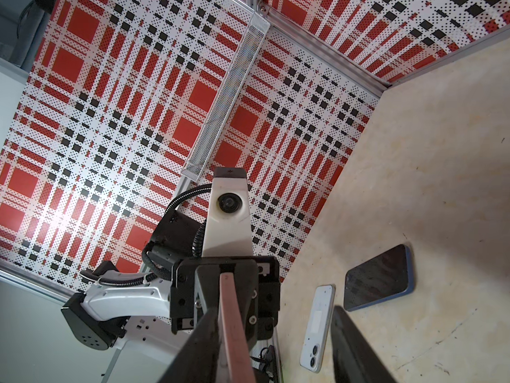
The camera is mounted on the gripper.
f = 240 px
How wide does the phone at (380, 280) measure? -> 70 mm
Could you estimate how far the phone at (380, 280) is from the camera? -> 365 mm
